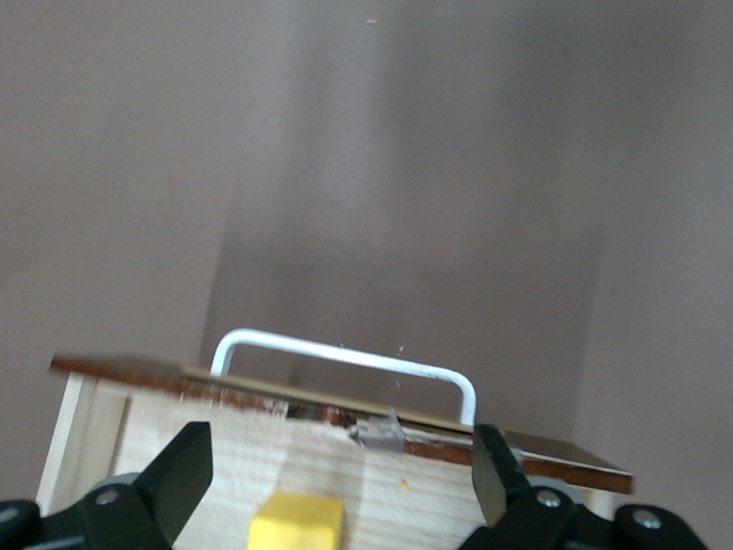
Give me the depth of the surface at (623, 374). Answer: about 40.1 cm
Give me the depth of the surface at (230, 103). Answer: about 44.0 cm
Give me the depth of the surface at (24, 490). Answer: about 43.2 cm
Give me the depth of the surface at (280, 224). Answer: about 43.0 cm
